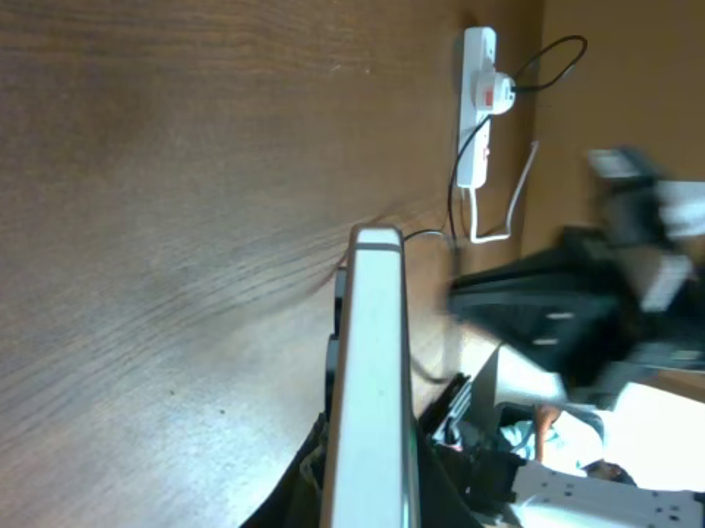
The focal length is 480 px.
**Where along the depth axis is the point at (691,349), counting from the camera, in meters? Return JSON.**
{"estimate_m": 0.257}

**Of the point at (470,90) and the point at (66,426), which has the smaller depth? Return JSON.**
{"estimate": "point at (66,426)"}

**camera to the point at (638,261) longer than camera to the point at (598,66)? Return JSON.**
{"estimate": false}

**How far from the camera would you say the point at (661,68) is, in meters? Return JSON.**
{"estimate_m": 0.809}

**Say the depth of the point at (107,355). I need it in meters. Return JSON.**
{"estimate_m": 0.273}

